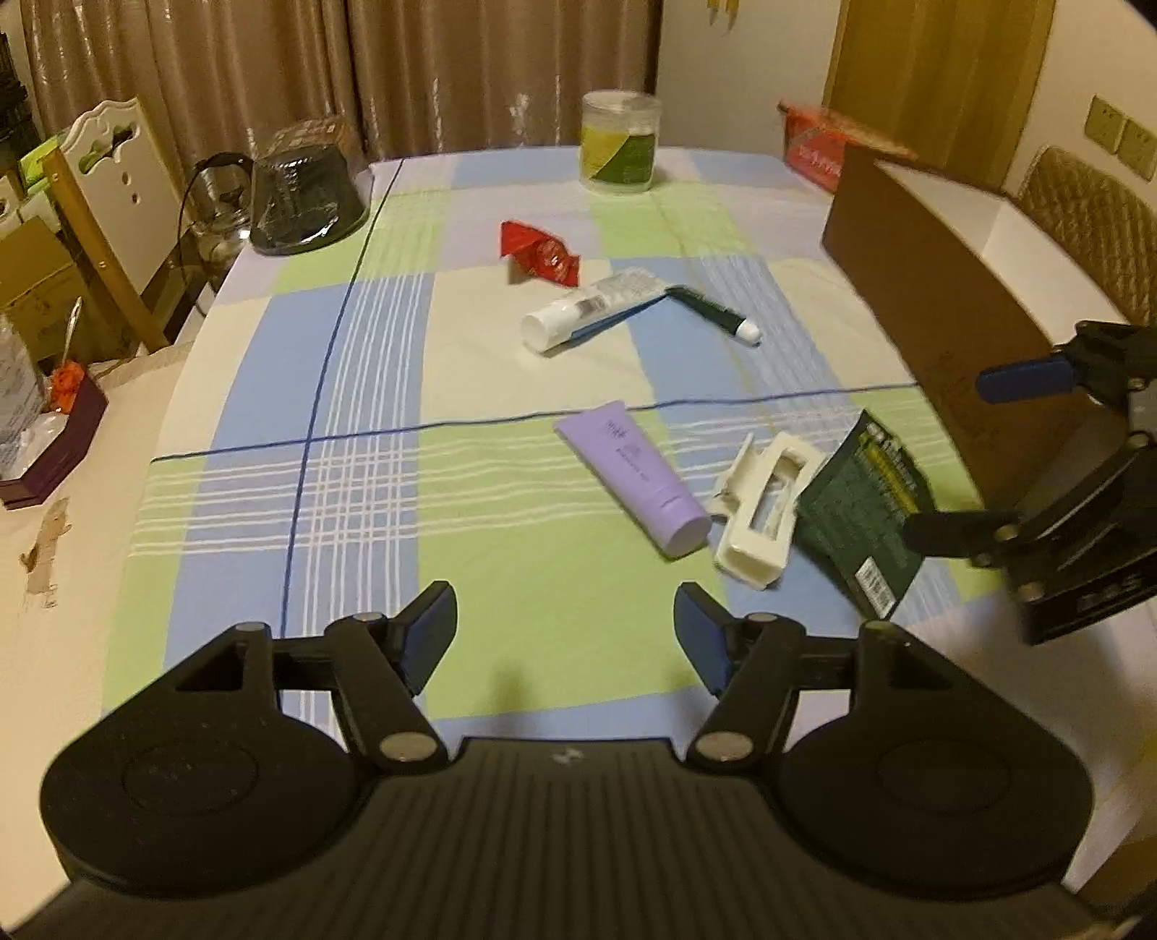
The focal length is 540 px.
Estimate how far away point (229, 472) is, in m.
0.286
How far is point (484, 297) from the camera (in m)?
0.392
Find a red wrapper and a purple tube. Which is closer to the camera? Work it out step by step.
Red wrapper: pixel (536, 249), depth ≈ 39.2 cm
Purple tube: pixel (604, 435), depth ≈ 29.6 cm
Comparison: 29.6 < 39.2
Closer: purple tube
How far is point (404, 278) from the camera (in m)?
0.408
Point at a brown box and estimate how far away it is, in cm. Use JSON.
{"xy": [962, 282], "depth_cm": 28.1}
